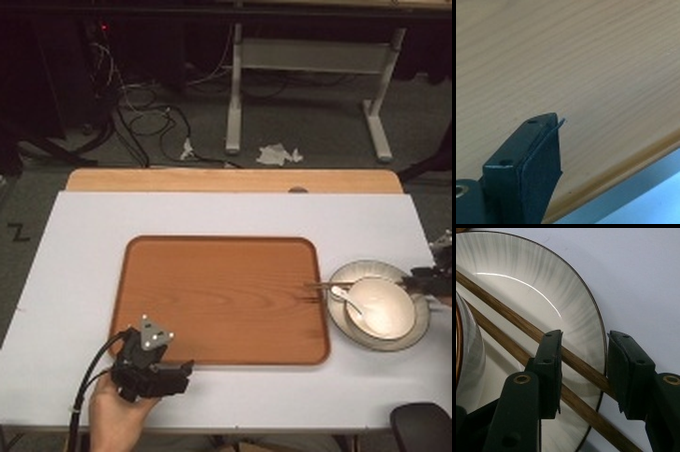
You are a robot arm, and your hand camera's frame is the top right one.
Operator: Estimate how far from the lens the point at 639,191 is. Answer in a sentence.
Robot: Looking through the camera, the point at 639,191 is about 121 mm away.
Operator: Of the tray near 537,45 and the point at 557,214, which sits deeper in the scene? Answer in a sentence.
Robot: When the tray near 537,45 and the point at 557,214 are compared by camera distance, the farther is the tray near 537,45.
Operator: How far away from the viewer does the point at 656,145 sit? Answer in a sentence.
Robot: Along the camera's viewing axis, the point at 656,145 is 128 mm out.
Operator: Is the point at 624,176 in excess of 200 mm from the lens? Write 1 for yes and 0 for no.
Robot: 0
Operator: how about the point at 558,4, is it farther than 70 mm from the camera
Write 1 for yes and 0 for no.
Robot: 1
